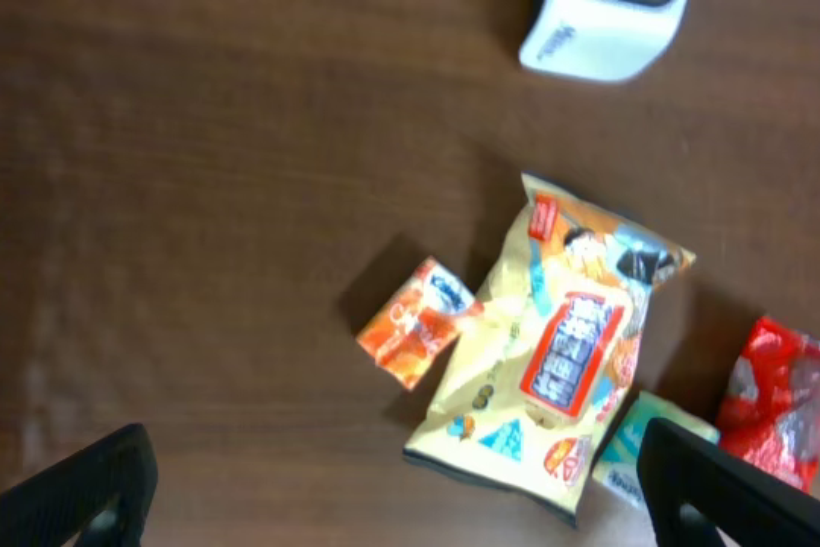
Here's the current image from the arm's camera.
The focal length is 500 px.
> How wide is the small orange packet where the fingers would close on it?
1.8 in
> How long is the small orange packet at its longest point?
3.0 in
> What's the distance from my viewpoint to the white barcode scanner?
12.4 in
